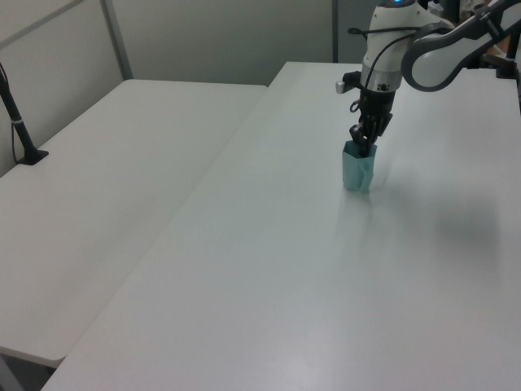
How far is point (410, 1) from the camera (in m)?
0.97
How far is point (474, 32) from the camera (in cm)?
86.4
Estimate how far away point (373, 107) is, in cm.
108.5
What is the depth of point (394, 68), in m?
1.02
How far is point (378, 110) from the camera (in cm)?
108.6
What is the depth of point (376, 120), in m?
1.12
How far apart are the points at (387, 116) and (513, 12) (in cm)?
37.7
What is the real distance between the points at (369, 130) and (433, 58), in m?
0.27
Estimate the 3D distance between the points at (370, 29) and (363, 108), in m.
0.17
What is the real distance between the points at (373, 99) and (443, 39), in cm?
21.7
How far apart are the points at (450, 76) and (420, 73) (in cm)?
5.5
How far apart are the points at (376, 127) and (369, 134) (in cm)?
2.8
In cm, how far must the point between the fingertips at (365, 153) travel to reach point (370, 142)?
2.9
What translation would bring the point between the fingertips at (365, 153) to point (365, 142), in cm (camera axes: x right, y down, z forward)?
-1.4, -2.2, -5.5
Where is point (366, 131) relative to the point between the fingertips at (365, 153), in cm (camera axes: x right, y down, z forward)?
-0.9, -4.7, -5.2
